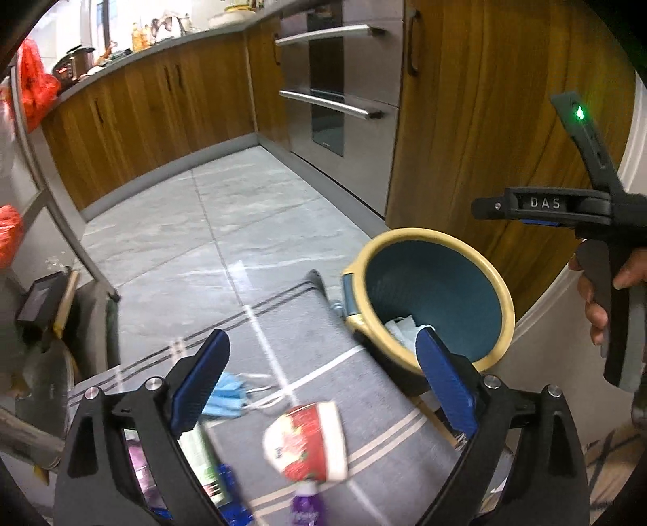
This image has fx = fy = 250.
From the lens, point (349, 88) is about 53 centimeters away.
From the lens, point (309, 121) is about 77 centimeters away.
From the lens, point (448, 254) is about 40 centimeters away.
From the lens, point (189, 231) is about 85 centimeters away.
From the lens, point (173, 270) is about 72 centimeters away.
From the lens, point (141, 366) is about 27 centimeters away.
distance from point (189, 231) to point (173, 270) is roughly 20 centimeters
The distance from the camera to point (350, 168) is 70 centimeters.
